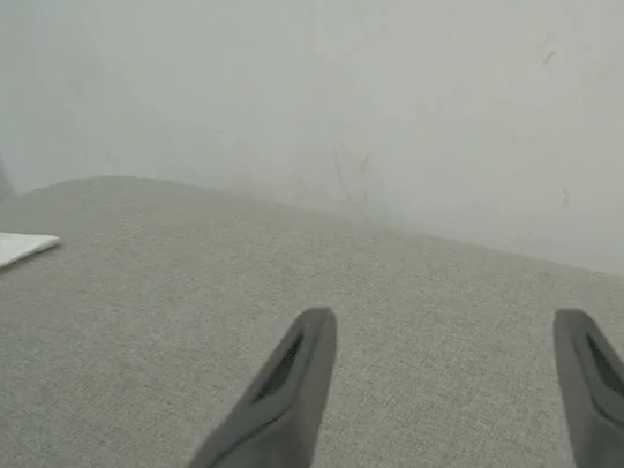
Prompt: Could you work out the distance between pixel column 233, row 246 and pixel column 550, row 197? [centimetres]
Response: 29

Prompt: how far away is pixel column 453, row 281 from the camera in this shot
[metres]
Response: 0.38

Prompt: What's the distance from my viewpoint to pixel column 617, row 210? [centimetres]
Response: 48

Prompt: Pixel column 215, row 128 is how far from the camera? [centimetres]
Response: 77

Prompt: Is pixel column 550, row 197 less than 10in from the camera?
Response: nope

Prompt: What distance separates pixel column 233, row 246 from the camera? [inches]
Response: 18

